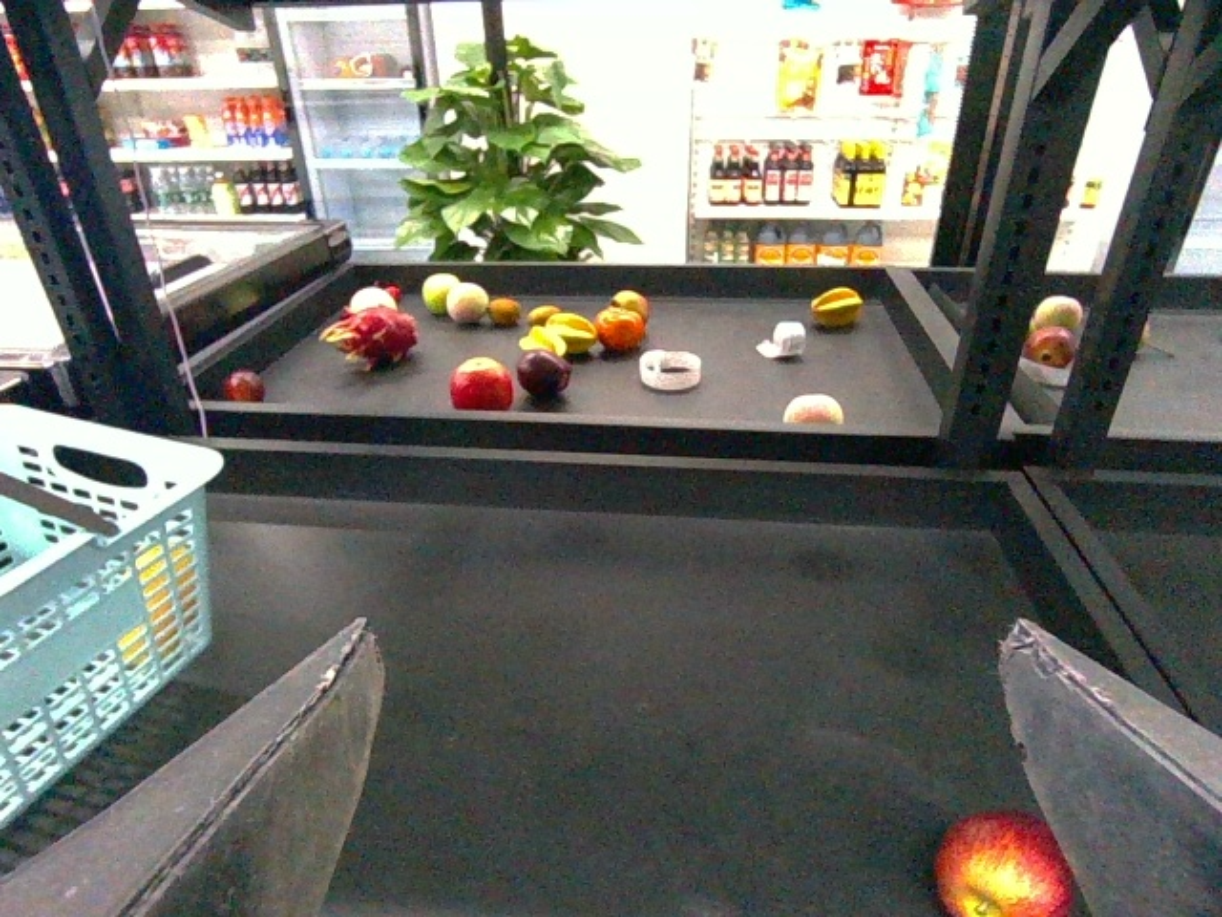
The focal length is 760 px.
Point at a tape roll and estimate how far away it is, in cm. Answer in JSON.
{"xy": [669, 371], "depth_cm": 122.3}
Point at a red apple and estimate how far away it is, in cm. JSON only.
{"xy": [482, 383], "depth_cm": 110.2}
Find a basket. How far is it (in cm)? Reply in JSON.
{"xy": [104, 612], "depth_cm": 54.8}
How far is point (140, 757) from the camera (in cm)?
59.8
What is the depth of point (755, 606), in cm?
76.5
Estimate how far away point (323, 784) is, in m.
0.09
